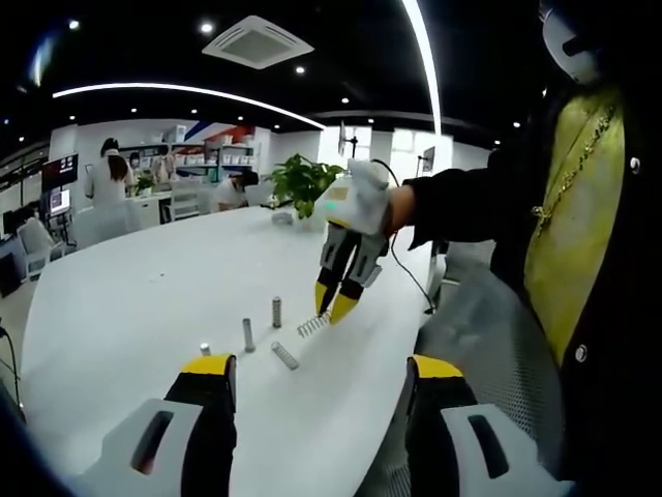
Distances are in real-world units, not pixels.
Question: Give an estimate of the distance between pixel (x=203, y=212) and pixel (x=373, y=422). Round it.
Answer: 128 inches

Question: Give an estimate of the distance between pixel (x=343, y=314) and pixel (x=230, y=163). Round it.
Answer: 253 inches

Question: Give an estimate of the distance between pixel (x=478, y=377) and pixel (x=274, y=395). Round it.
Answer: 10 inches

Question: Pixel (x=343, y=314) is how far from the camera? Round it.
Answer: 11 inches

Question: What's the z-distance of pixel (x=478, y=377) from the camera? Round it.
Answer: 7 inches

